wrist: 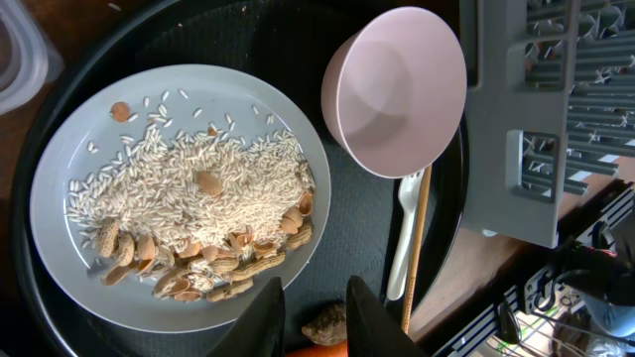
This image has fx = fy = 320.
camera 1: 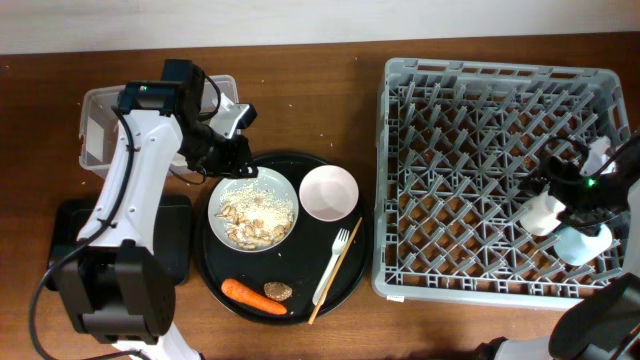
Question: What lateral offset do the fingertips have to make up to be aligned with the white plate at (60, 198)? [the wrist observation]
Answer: left by 15.0 centimetres

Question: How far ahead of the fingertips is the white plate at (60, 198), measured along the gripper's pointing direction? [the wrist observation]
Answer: 9.0 centimetres

